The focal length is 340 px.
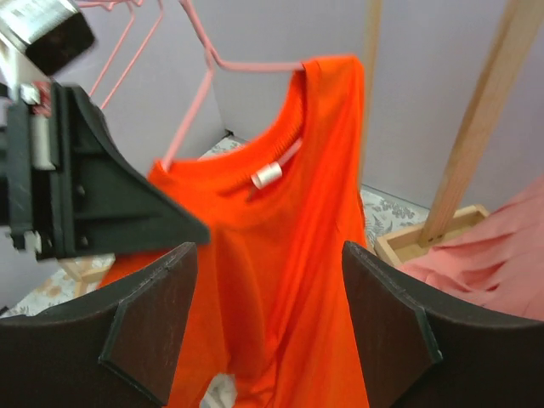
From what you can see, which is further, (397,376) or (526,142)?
(526,142)

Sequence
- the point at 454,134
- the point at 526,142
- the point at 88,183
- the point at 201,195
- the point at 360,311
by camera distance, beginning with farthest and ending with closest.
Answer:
the point at 454,134 > the point at 526,142 > the point at 201,195 > the point at 88,183 > the point at 360,311

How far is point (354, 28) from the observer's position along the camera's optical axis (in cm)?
62.2

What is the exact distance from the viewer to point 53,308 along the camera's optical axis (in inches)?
2.91

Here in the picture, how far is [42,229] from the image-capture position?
0.181 metres

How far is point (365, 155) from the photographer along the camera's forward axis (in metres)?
0.785

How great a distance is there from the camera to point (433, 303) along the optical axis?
79 millimetres

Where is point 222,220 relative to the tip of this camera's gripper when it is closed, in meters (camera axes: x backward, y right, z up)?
(-0.091, -0.034, 0.010)

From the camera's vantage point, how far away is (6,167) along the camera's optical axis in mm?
176

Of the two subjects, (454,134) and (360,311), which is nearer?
(360,311)

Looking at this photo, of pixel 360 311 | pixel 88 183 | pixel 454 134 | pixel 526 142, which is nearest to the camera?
pixel 360 311

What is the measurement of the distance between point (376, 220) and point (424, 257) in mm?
158

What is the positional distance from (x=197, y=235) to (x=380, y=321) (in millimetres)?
144

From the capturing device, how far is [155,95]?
0.819 m

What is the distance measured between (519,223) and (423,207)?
0.912ft

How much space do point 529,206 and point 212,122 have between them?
812 mm

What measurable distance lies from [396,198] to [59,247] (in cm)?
73.2

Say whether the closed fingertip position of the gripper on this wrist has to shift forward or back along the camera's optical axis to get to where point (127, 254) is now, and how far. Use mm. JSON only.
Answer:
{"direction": "forward", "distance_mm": 57}

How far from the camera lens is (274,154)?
0.286 metres

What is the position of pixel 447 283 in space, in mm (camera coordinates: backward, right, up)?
(-538, 285, -123)

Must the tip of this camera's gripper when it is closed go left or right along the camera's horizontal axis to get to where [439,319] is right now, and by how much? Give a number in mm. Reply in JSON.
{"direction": "right", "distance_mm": 34}

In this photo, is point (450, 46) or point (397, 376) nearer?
point (397, 376)

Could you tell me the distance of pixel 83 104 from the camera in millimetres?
189

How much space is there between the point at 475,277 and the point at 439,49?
38.0 cm

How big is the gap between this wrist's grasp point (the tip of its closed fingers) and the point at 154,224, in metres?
0.093

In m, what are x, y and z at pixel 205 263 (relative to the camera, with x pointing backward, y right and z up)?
(-0.226, -0.045, -0.037)

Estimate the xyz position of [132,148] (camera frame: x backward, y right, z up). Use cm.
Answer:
(-82.6, -34.8, 14.7)
